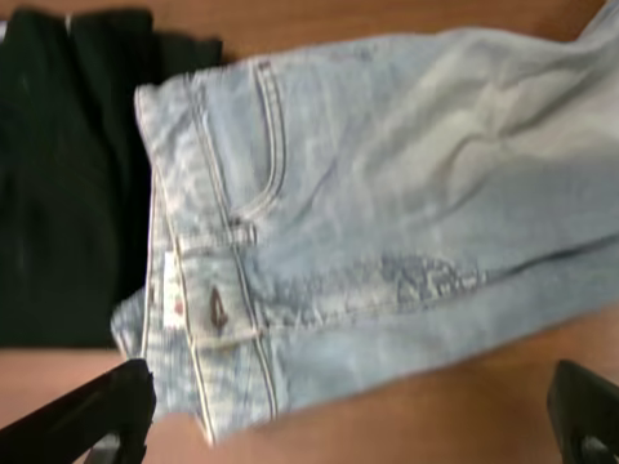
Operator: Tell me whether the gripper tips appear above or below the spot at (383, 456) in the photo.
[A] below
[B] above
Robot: [B] above
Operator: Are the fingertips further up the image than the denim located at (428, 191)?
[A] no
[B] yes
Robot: [A] no
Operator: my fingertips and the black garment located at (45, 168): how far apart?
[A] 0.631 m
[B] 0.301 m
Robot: [B] 0.301 m
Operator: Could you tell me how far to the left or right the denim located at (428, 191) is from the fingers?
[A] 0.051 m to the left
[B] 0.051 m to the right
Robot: [B] 0.051 m to the right
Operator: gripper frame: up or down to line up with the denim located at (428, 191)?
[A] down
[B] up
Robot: [A] down
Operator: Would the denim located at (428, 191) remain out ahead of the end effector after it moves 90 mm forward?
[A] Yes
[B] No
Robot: [A] Yes
